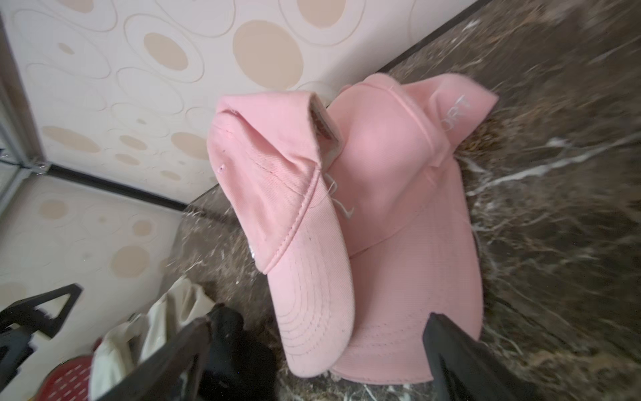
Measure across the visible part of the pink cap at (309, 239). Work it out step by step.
Actual span ≈ 16.2 cm
Opposite edges: (254, 94), (348, 340)
Span in the image = √((348 - 254)² + (340 - 94)²) = 263 px
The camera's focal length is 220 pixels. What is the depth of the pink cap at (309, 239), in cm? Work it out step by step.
Depth = focal length × actual span / span in the image = 220 × 16.2 / 263 = 13.6 cm
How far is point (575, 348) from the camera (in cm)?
11.7
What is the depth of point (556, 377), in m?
0.119
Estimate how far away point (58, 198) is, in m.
0.690
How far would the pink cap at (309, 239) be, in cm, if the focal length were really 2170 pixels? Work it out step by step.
Depth = focal length × actual span / span in the image = 2170 × 16.2 / 263 = 133.7 cm
